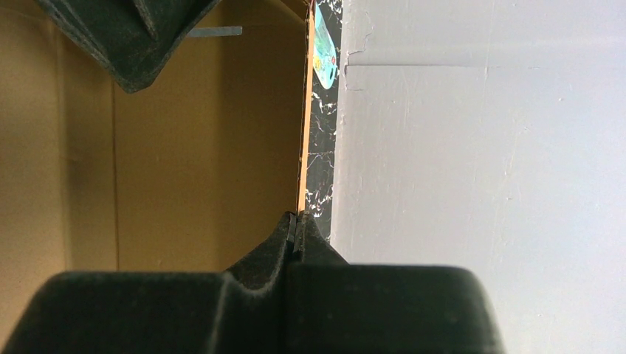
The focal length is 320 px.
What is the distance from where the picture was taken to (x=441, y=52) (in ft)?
1.720

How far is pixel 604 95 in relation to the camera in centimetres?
45.5

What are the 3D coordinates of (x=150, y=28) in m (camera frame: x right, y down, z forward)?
(-0.061, -0.057, 0.120)

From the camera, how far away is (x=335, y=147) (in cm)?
58.5

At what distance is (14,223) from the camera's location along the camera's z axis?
6.12 inches

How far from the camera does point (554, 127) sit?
1.578 ft

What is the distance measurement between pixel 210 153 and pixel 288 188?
51 millimetres

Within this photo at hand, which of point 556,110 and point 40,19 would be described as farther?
point 556,110

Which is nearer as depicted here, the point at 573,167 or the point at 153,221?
the point at 153,221

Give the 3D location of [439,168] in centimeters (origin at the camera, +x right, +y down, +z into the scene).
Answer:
(21.6, -2.0, 54.8)

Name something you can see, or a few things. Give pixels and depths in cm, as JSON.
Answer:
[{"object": "upright box wall", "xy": [214, 147], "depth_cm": 18.3}]

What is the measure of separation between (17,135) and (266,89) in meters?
0.123

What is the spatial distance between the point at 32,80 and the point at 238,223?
12.5cm

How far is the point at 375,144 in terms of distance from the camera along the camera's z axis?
581 mm

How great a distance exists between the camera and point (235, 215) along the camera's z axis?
18.5cm

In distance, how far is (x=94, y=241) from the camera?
0.629ft

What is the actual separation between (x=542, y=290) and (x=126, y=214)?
0.603 m

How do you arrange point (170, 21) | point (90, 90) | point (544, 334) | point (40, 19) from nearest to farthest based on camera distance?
point (170, 21)
point (40, 19)
point (90, 90)
point (544, 334)
